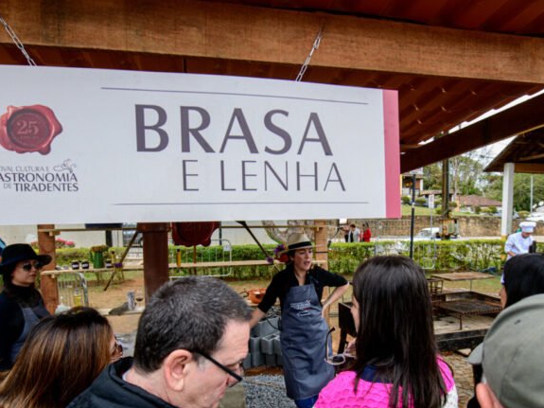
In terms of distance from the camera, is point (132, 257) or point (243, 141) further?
point (132, 257)

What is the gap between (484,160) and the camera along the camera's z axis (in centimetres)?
5243

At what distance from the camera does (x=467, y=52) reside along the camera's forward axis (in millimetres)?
2182

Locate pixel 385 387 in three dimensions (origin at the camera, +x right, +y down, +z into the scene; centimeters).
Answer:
(37, 60, 126)

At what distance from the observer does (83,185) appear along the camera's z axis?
179 centimetres

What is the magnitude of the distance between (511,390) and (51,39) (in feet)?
6.65

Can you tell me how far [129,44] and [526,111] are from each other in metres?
2.71

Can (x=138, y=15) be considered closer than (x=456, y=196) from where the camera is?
Yes

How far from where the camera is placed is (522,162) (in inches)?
468

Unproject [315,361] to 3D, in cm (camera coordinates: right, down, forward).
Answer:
(36, 131, 326)

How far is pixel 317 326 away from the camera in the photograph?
3.29m

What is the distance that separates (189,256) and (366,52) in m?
12.4

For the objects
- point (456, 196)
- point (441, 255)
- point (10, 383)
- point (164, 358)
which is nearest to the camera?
point (164, 358)

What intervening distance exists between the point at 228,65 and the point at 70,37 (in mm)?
1324

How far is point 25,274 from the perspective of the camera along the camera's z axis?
2936mm

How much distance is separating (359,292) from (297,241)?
220 cm

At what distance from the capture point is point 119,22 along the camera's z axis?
1870 mm

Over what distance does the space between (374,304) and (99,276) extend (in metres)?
13.1

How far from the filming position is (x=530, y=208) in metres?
47.8

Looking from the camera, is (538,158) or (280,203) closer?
(280,203)

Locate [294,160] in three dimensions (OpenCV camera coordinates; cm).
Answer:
(11, -20, 200)

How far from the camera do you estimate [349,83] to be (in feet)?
10.9

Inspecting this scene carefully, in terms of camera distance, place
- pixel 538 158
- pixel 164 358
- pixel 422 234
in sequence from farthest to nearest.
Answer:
pixel 422 234 > pixel 538 158 > pixel 164 358
